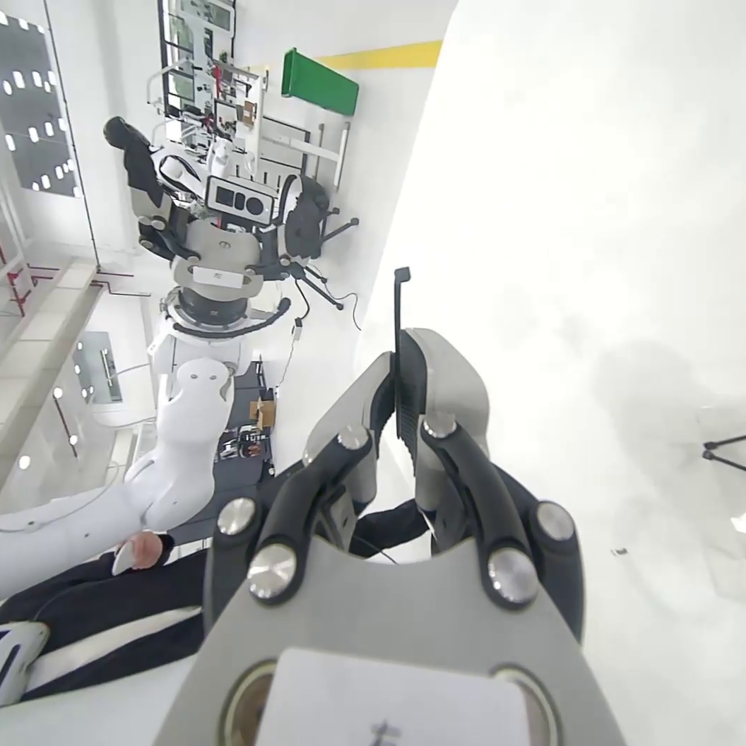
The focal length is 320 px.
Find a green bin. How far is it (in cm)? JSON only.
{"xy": [309, 81], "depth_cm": 202.0}
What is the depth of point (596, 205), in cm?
24.1
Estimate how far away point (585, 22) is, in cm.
25.3
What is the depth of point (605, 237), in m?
0.236
